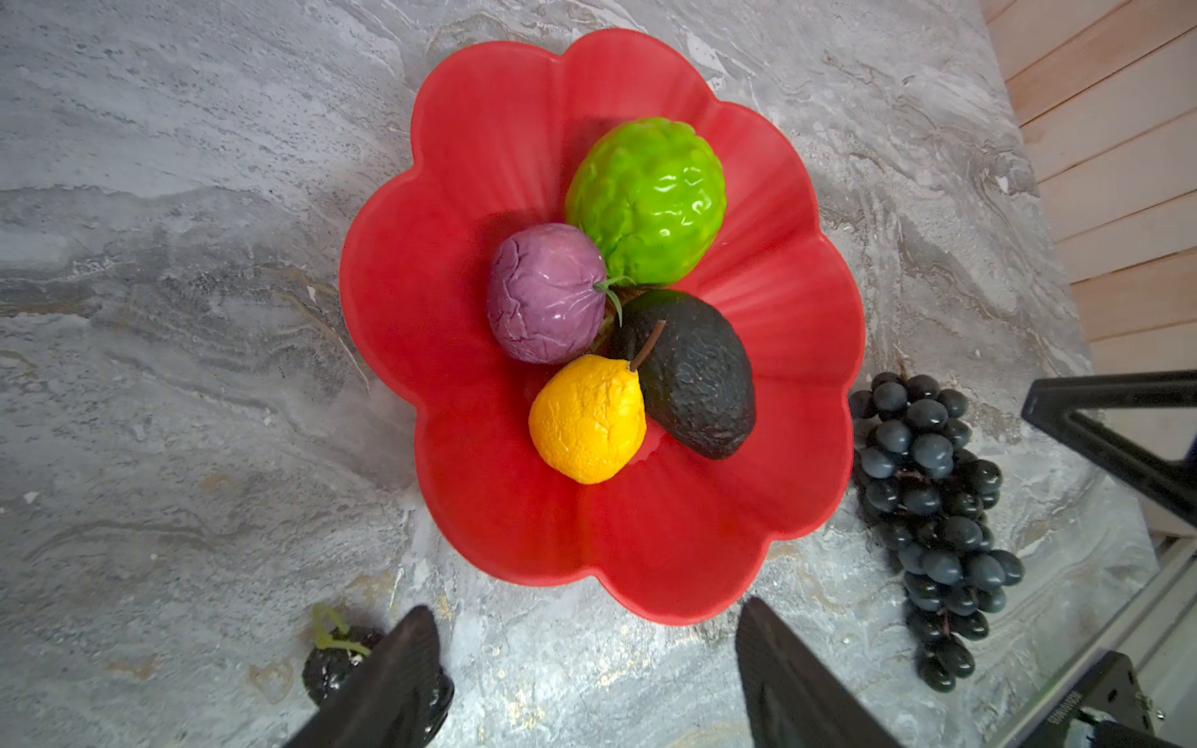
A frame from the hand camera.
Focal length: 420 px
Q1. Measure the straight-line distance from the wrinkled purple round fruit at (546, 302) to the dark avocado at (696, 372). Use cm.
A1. 7.2 centimetres

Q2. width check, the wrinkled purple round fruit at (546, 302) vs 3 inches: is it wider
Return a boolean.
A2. False

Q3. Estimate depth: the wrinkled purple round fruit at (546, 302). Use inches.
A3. 6.6 inches

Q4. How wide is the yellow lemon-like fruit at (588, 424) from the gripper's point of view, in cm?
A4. 5.3 centimetres

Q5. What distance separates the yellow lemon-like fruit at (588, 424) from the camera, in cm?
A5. 17.1 centimetres

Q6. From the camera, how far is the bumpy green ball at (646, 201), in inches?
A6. 7.0 inches

